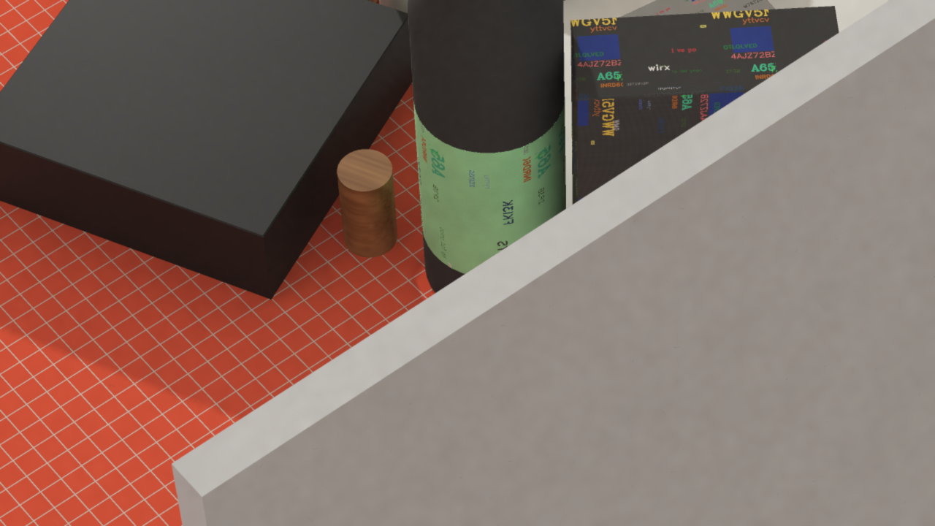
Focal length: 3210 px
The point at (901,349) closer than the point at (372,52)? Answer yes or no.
Yes
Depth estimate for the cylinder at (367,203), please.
1.95 m
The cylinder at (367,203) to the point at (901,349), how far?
0.50 m
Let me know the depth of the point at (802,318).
1.45 m
